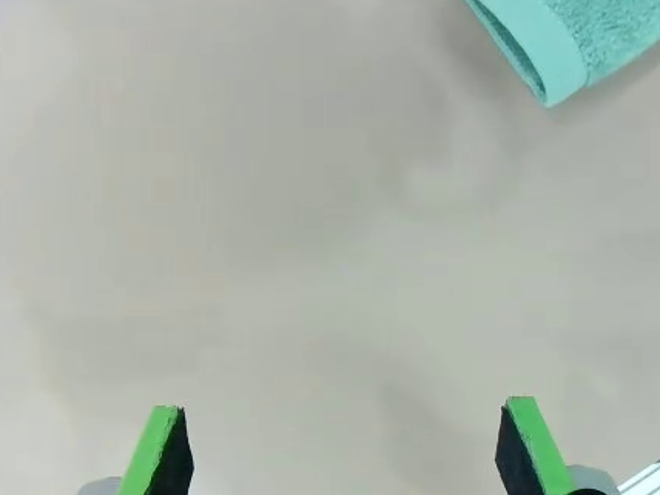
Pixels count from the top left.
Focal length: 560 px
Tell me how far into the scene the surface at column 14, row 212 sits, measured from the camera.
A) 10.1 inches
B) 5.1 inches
A) 10.1 inches
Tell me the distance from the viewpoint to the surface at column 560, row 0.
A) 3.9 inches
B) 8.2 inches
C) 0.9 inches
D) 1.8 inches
B) 8.2 inches
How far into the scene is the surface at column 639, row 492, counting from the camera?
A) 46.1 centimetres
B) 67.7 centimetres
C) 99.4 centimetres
A) 46.1 centimetres
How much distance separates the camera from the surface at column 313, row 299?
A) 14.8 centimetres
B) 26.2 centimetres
B) 26.2 centimetres
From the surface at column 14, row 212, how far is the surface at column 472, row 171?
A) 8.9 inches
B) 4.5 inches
A) 8.9 inches
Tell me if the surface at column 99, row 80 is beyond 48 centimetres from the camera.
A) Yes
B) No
B) No
